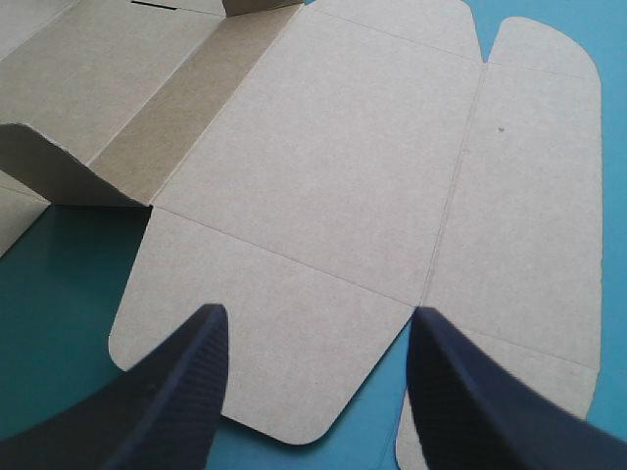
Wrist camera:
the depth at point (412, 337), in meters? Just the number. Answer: 0.115
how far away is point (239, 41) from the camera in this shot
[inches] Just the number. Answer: 18.8
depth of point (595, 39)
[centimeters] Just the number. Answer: 47.3
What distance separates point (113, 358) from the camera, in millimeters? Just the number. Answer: 263
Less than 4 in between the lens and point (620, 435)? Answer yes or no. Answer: No.
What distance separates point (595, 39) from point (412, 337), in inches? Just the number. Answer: 18.8
